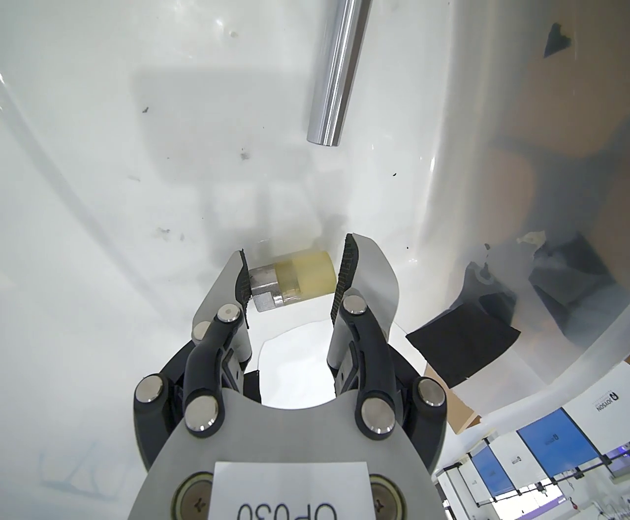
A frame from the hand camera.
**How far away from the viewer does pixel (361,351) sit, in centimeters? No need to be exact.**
7 centimeters

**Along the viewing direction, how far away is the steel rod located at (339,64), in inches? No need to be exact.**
3 inches

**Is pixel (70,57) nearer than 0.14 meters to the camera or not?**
yes

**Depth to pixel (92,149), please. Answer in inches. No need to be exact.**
4 inches

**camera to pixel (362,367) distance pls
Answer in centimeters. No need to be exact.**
7 centimeters

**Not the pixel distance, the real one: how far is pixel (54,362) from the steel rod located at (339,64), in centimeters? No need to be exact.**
26 centimeters

